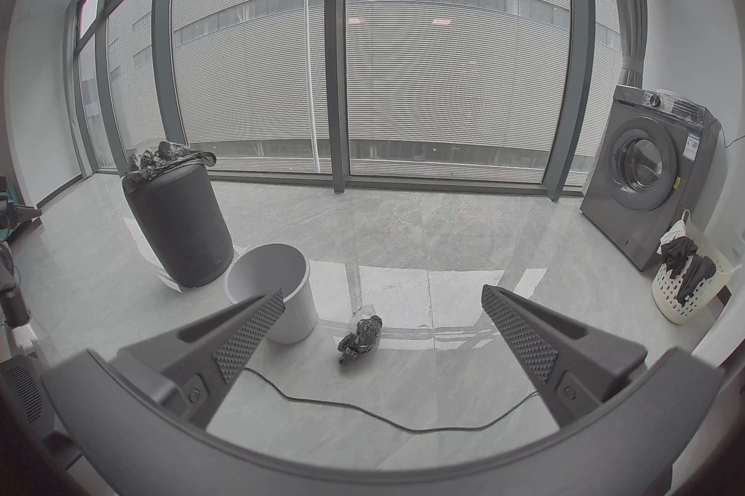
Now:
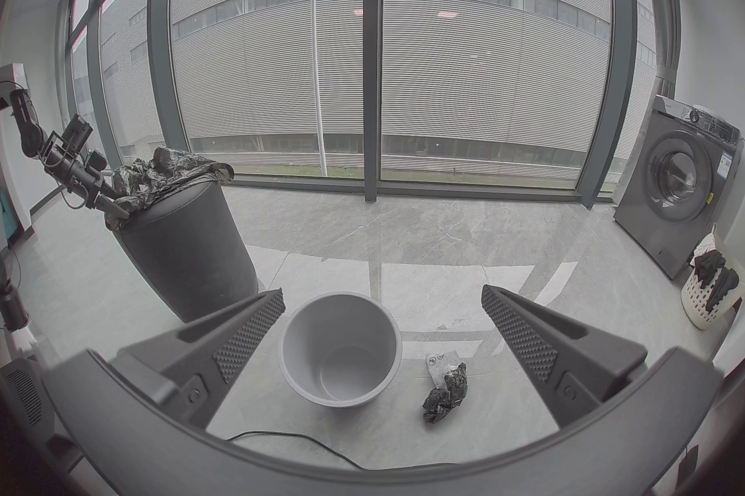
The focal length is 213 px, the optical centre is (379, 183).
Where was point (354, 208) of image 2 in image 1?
[324, 198]
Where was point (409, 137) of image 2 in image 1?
[373, 136]
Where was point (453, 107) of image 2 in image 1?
[409, 108]
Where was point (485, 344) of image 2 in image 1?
[410, 311]
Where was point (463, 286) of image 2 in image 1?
[402, 261]
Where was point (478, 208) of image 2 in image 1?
[436, 199]
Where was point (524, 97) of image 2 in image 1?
[478, 96]
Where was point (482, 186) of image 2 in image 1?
[444, 180]
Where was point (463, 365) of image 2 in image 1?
[378, 320]
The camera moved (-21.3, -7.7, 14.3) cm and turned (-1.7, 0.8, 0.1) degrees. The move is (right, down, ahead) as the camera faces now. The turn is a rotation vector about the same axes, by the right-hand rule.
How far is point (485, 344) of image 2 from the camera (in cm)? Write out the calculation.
Same point in image 1: (410, 311)
Lens distortion: too large to triangulate
Estimated depth ≈ 48.9 cm
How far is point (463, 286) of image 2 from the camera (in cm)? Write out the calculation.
Same point in image 1: (402, 261)
Lens distortion: too large to triangulate
Estimated depth ≈ 67.5 cm
